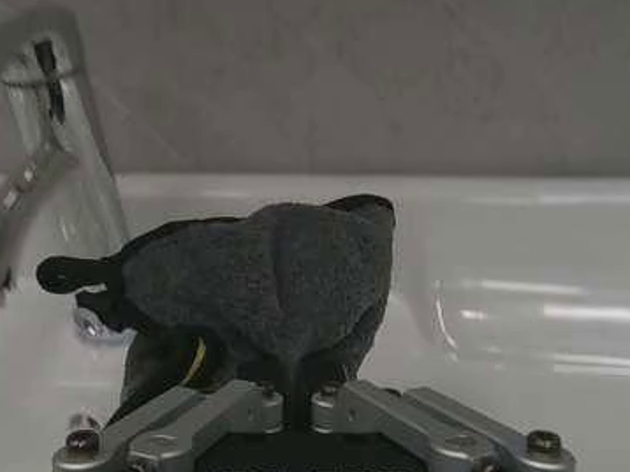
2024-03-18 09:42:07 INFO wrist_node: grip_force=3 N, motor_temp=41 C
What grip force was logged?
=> 3 N
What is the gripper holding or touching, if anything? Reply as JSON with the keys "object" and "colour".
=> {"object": "cloth", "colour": "dark grey"}
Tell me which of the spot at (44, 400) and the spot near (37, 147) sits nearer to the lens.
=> the spot near (37, 147)
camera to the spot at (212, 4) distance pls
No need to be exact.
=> 36 cm
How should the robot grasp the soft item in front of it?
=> Pinch a fold and lift gently.
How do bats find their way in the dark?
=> Many bats make high-pitched calls and listen for the echoes.
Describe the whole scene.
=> A gripper with metal linkages reaches in from the bottom of the view, with a bunched dark grey cloth in front of it. Behind it are a glossy white surface and a plain grey wall. A clear, see-through object stands at the left, and another see-through shape is on the right.
